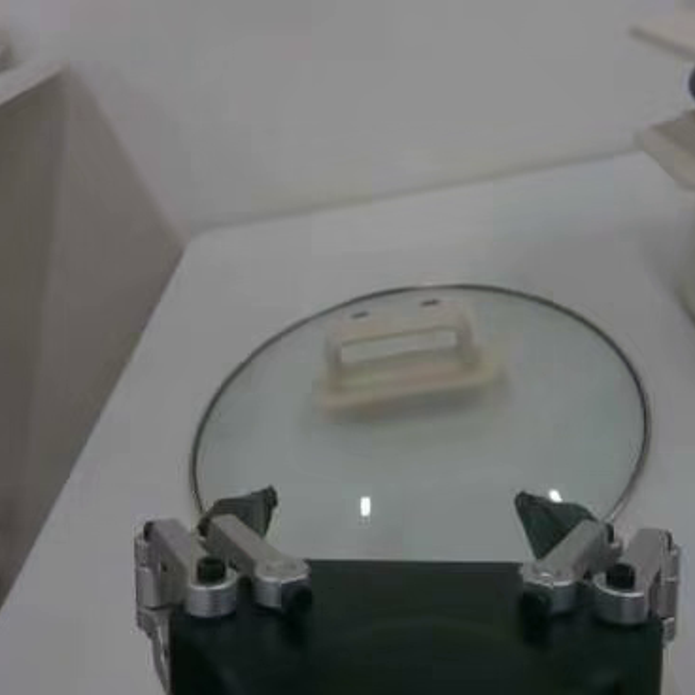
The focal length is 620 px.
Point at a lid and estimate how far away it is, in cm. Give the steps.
Position in the image: (437, 399)
Endpoints: (201, 423), (648, 423)
Span in the image = 648 - 201 = 447 px
Physical span ≈ 28.1 cm
Distance = focal length × physical span / span in the image = 620 × 28.1 / 447 = 39.0 cm
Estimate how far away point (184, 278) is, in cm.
61.1
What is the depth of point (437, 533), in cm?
31.8
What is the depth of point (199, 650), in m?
0.13
